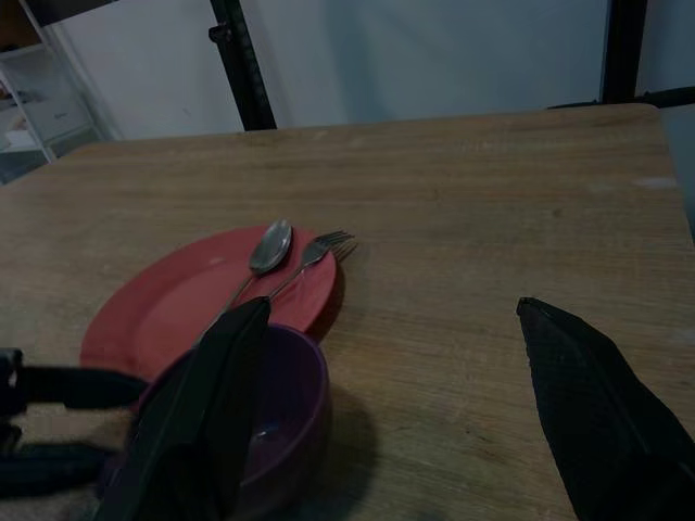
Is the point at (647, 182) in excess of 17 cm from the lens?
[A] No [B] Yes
B
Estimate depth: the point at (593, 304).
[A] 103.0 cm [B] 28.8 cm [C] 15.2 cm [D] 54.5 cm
B
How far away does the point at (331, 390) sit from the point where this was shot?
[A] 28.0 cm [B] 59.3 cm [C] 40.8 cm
A
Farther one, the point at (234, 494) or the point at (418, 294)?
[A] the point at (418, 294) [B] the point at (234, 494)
A
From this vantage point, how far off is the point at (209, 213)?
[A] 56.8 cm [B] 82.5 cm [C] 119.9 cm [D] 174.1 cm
A
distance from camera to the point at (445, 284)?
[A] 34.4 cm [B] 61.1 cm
A
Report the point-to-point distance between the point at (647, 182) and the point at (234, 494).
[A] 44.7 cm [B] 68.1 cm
A
